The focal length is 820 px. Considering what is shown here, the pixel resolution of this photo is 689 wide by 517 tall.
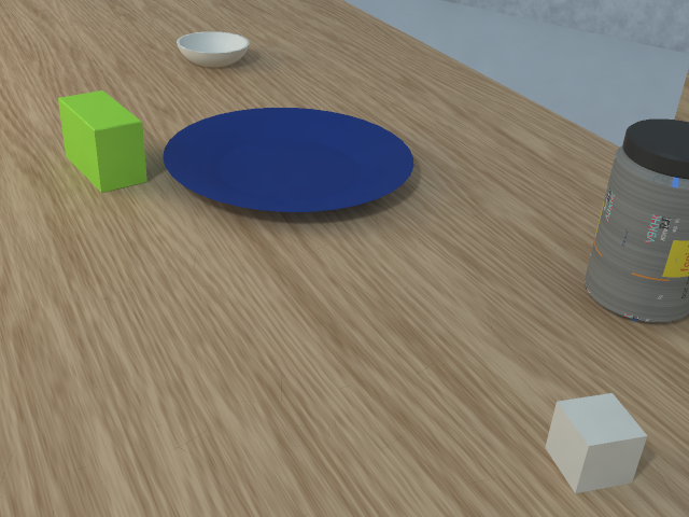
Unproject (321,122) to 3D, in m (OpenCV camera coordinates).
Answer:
(-0.025, -0.149, 0.890)

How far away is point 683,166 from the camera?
1.808 feet

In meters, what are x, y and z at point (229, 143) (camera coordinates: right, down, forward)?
(-0.119, -0.119, 0.847)

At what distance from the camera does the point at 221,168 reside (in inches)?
31.58

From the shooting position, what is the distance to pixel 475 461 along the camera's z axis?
0.488 m

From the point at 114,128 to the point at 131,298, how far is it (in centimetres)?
19.4

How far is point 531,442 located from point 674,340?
17.1 cm

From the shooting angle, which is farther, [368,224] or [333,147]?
[333,147]

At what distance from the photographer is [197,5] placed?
1321mm

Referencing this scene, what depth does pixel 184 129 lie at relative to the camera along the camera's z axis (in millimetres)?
839

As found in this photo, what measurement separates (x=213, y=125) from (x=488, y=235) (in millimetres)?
322

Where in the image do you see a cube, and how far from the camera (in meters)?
(594, 442), 0.454 meters

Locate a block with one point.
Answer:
[103, 140]

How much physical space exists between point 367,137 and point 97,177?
0.281 meters

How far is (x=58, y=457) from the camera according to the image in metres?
0.473

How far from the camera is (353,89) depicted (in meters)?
1.025

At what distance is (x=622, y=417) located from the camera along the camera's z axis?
0.473 m

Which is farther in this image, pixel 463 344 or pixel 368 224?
pixel 368 224

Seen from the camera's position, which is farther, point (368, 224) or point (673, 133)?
point (368, 224)

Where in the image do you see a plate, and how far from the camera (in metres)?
(287,159), 0.828 metres

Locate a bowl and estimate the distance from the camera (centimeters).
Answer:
(213,45), 111.0 centimeters
